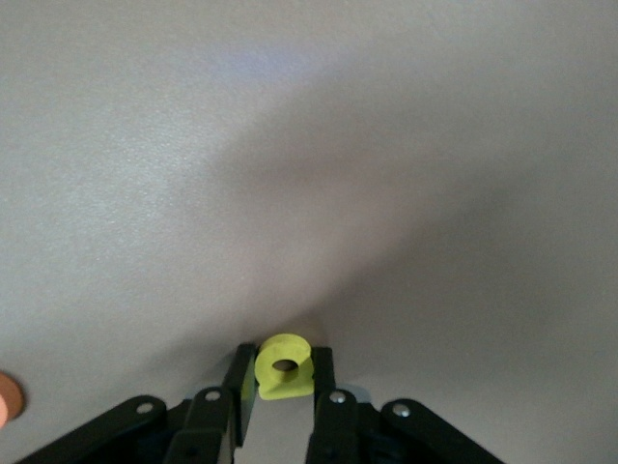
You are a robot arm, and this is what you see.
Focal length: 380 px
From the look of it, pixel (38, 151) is 14.1cm from the camera.
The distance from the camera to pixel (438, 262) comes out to 15.6cm.
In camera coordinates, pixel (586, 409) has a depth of 17.3cm.
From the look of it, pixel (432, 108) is 14.4cm from the camera.
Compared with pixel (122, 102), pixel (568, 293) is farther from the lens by 2.2cm.
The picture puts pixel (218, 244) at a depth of 15.0cm.
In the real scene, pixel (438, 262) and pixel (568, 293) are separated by 6.0cm, point to point.
